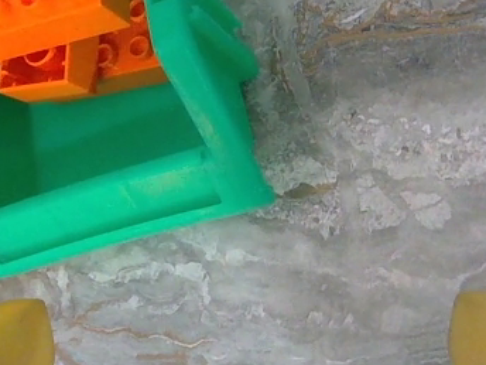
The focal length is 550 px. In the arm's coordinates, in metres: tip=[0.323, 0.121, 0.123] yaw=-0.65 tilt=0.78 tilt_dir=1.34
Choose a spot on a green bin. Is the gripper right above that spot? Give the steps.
Green bin: pixel (202, 128)
Spot straight below the gripper: (367, 288)
Error right in the picture ~ -0.033 m
Error up in the picture ~ 0.048 m
Picture right, in the arm's axes = (cos(yaw), sin(yaw)) = (cos(-0.65), sin(-0.65)) = (0.796, -0.605)
Picture up, in the arm's axes = (-sin(yaw), cos(yaw)) = (0.605, 0.796)
Move = error right * picture right + error up * picture up = -0.033 * (0.796, -0.605) + 0.048 * (0.605, 0.796) = (0.003, 0.058) m
Target = tip + move = (0.323, 0.121) + (0.003, 0.058) = (0.326, 0.179) m
Length of the move = sqrt(0.003**2 + 0.058**2) = 0.058 m
Lined up (within 0.02 m)? 0.058 >= 0.02, so no
